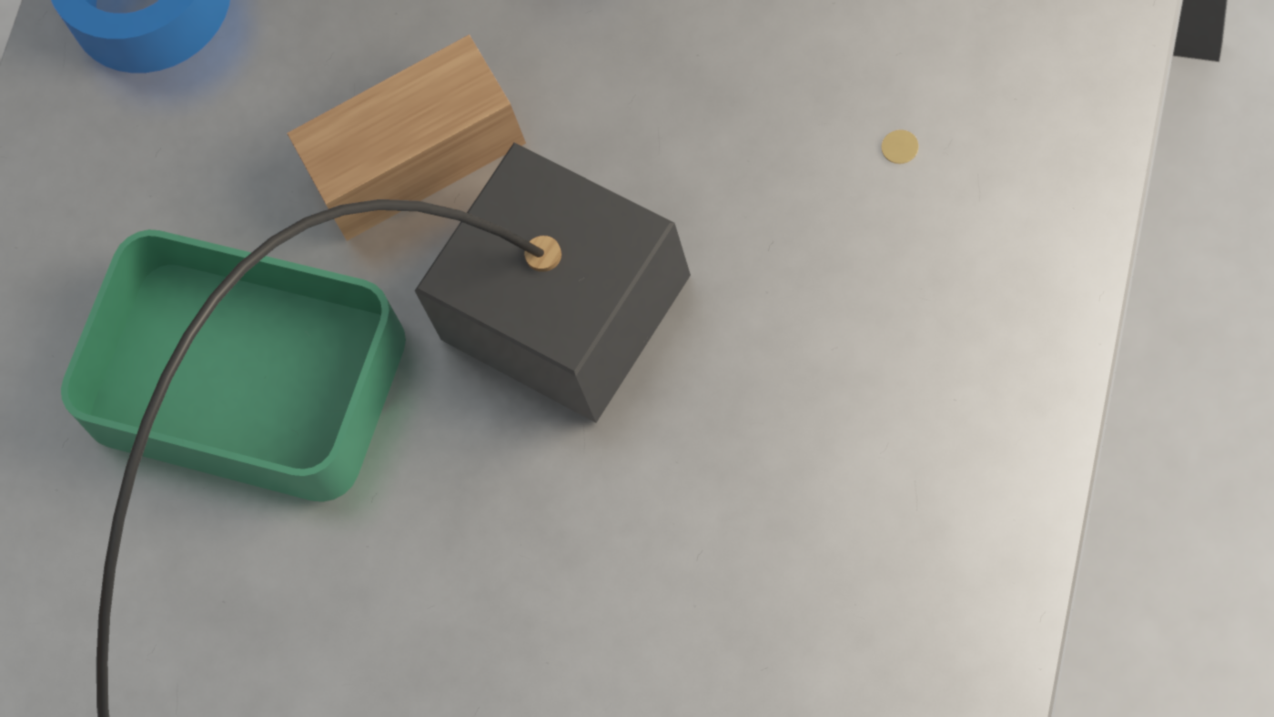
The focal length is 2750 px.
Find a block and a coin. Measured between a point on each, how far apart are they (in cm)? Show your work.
Block: at (409, 135), depth ≈ 174.1 cm
Coin: at (900, 146), depth ≈ 175.0 cm
Offset across the image ≈ 31.2 cm
Depth offset = 175.0 − 174.1 = 0.9 cm
Distance = √(offset across the image² + depth offset²) = √(31.2² + 0.9²) = 31.2 cm
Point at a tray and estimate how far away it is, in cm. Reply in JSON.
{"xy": [246, 372], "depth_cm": 175.4}
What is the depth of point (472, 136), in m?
1.750
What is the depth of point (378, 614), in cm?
168.2
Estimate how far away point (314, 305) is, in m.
1.765
